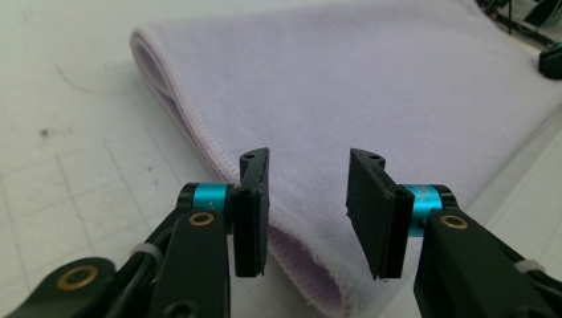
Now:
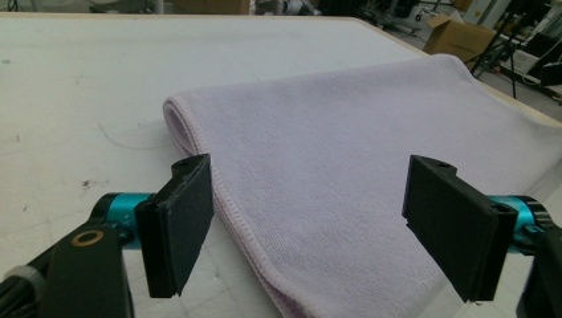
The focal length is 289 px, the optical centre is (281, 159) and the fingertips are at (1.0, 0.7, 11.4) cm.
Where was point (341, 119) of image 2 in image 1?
[337, 56]
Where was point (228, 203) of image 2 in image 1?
[211, 144]
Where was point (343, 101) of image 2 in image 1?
[338, 37]
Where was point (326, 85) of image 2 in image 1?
[319, 18]
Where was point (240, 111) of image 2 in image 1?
[221, 45]
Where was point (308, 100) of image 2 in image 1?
[298, 34]
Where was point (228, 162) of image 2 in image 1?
[209, 101]
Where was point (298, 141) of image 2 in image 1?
[290, 79]
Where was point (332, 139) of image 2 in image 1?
[327, 78]
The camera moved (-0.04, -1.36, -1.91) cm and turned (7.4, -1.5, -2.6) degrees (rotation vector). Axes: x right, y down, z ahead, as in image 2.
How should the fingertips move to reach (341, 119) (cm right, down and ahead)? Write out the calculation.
Match in image 1: (337, 56)
Lens distortion: small
Without the rotation = (337, 56) rotated by (-7.4, 1.5, 2.6) degrees = (346, 99)
Parallax in y = 99 - 119 = -20 px
Pixels from centre = 99 - 159 = -60 px
Depth = (focal length × move down - pixels from centre × move ahead) / parallax = (289 × (-1.36) - (-60) × (-1.91)) / (-20) = (-393.04 - 114.6) / (-20) = -507.64 / (-20) = 25.4 cm
Right of the camera = (x - centre x) × depth / focal length = (341 - 281) × 25.4 / 289 = 5.3 cm
Down from the camera = (y - centre y) × depth / focal length = (119 - 159) × 25.4 / 289 = -3.5 cm
From the fingertips = (right, down, depth) - fingertips = (5.3, -3.5, 25.4) - (1.0, 0.7, 11.4) = (4.3, -4.2, 14.0) cm
If I closed now, would that point be between the fingertips? no
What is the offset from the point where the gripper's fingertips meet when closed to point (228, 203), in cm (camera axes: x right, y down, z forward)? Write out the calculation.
Match in image 1: (211, 144)
Lens distortion: small
Without the rotation = (211, 144) rotated by (-7.4, 1.5, 2.6) degrees = (219, 178)
Parallax in y = 178 - 203 = -25 px
Pixels from centre = 178 - 159 = 19 px
Depth = (focal length × move down - pixels from centre × move ahead) / parallax = (289 × (-1.36) - 19 × (-1.91)) / (-25) = (-393.04 - (-36.29)) / (-25) = -356.75 / (-25) = 14.3 cm
Right of the camera = (x - centre x) × depth / focal length = (228 - 281) × 14.3 / 289 = -2.6 cm
Down from the camera = (y - centre y) × depth / focal length = (203 - 159) × 14.3 / 289 = 2.2 cm
From the fingertips = (right, down, depth) - fingertips = (-2.6, 2.2, 14.3) - (1.0, 0.7, 11.4) = (-3.6, 1.5, 2.9) cm
If I closed now, would that point be between the fingertips? no
